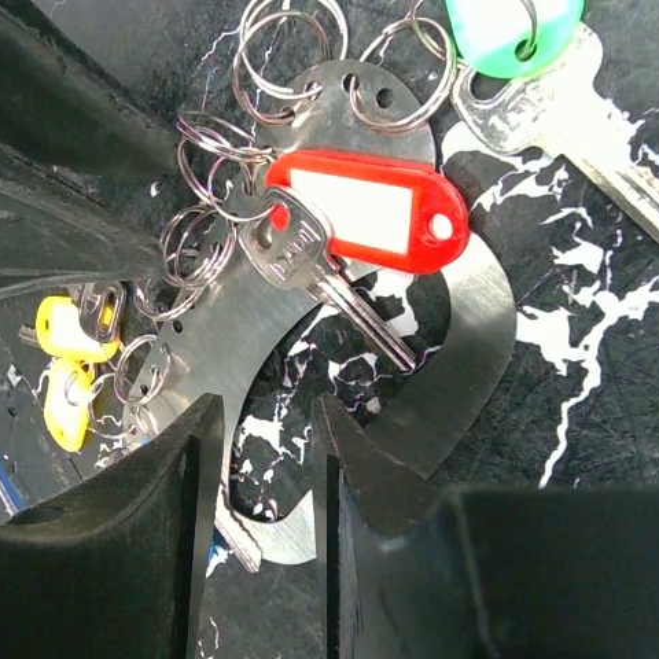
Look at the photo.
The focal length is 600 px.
Prompt: In 'from the camera, the red tag at pixel (389, 199) is on the ___ of the green-tagged key at pixel (501, 30)', which option is correct, right or left?
Response: left

Prompt: If the yellow tag at pixel (65, 342) were turned to face away from the green-tagged key at pixel (501, 30), which way would it face in the image, right or left?
Response: left

Prompt: Is it accurate to tell a viewer of this photo that the silver key at pixel (547, 113) sits on the right side of the yellow tag at pixel (65, 342)?
Response: yes

Prompt: Considering only the yellow tag at pixel (65, 342) and the red tag at pixel (389, 199), is the yellow tag at pixel (65, 342) in the foreground or the background?
Response: the background

Prompt: If a vertical line swept across the image from left to right, which would it hit last: the silver key at pixel (547, 113) or the red tag at pixel (389, 199)?
Response: the silver key

Prompt: Suppose scene points in front of the lens get negative z values. Which object's z is the maximum of the two, the yellow tag at pixel (65, 342) or the red tag at pixel (389, 199)?
Response: the red tag

